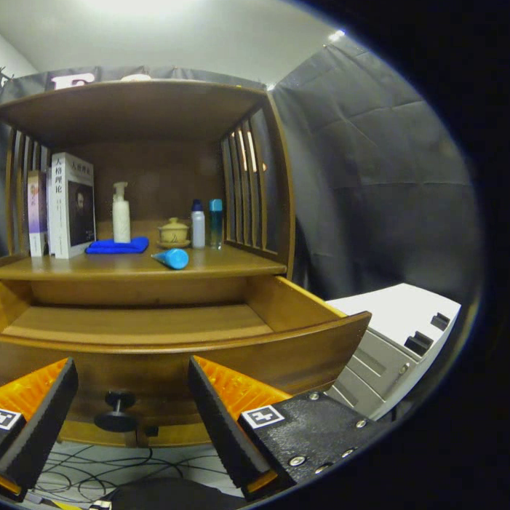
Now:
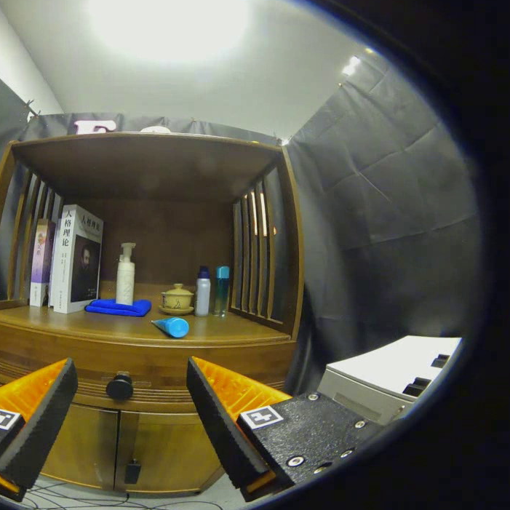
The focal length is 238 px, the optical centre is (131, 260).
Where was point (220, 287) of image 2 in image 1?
[214, 219]
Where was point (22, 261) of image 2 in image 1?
[18, 215]
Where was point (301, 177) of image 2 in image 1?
[288, 119]
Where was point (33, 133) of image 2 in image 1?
[10, 95]
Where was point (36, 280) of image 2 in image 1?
[34, 230]
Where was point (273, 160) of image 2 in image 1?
[258, 102]
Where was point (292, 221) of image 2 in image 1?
[281, 161]
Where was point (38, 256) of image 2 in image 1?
[33, 207]
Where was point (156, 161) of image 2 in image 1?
[140, 104]
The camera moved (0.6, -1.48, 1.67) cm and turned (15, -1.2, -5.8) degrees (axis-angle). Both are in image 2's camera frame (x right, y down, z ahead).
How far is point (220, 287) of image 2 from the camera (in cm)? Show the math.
In image 1: (214, 219)
Lens distortion: too large to triangulate
Depth by eye: about 57.0 cm
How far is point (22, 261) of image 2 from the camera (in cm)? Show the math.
In image 1: (18, 215)
Lens distortion: too large to triangulate
Depth by eye: about 51.0 cm
